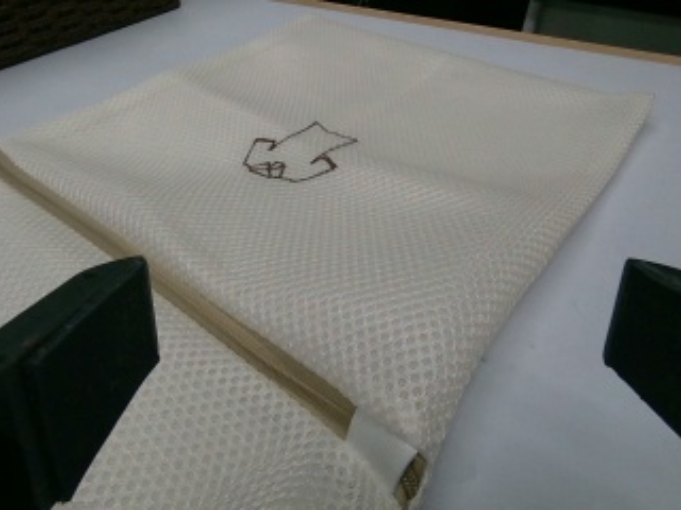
> What depth does the camera see the spot at (288, 234) at, in inches?
8.3 in
> what is distance of the spot at (177, 474) to the camera
(Unit: inches)
5.5 in
> How far does the spot at (488, 451) lie from the point of view of this shot, in inches?
6.1 in
> What's the range from the camera to the spot at (522, 73), in inches?
13.4 in
